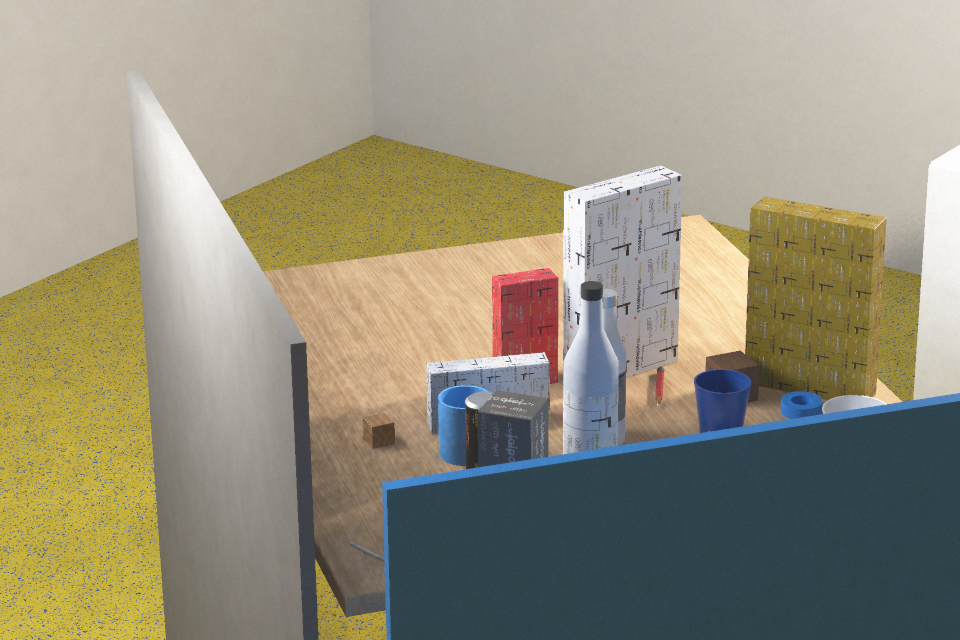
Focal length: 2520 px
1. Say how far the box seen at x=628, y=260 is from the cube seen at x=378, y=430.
~1.5 feet
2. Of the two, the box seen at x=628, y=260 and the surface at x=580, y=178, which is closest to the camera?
the box seen at x=628, y=260
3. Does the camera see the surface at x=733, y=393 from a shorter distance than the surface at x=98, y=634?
yes
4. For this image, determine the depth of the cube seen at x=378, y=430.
~11.9 feet
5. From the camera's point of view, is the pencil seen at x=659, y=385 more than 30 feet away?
no
